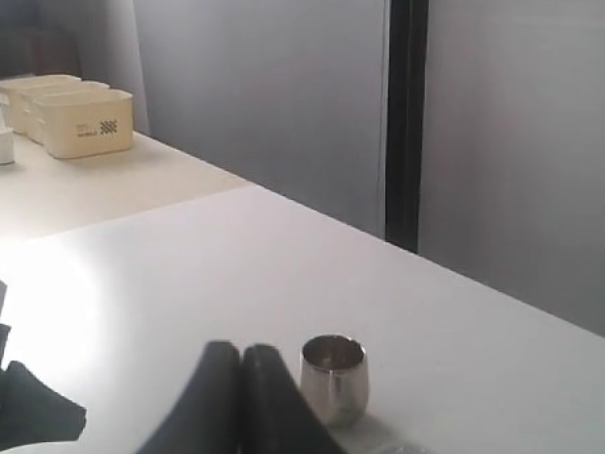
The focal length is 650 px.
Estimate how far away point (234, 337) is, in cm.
85.2
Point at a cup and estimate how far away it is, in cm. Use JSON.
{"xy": [333, 379], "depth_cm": 65.0}
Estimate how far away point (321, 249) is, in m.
1.089
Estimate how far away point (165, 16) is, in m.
2.263
